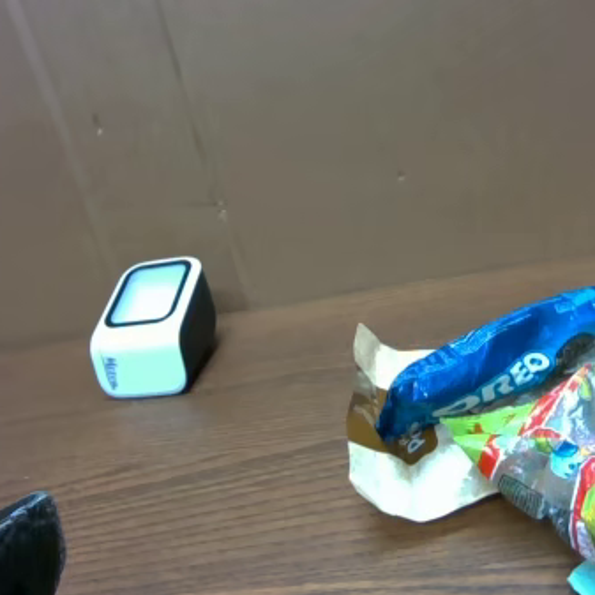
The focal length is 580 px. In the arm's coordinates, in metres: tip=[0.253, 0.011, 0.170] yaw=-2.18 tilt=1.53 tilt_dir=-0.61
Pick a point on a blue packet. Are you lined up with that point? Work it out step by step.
Blue packet: at (507, 355)
Going straight down, the gripper lands: below the image
Error right in the image ≈ 0.082 m
Error up in the image ≈ 0.234 m
Image right, in the arm's axes = (cos(yaw), sin(yaw)) = (cos(-2.18), sin(-2.18)) = (-0.572, -0.820)
Image up, in the arm's axes = (-sin(yaw), cos(yaw)) = (0.820, -0.572)
Move = error right * image right + error up * image up = 0.082 * (-0.572, -0.820) + 0.234 * (0.820, -0.572) = (0.145, -0.201) m
New position = tip + move = (0.253, 0.011) + (0.145, -0.201) = (0.398, -0.190) m
Length of the move = sqrt(0.145^2 + (-0.201)^2) = 0.248 m
Lined up (within 0.02 m)? 0.248 >= 0.02, so no
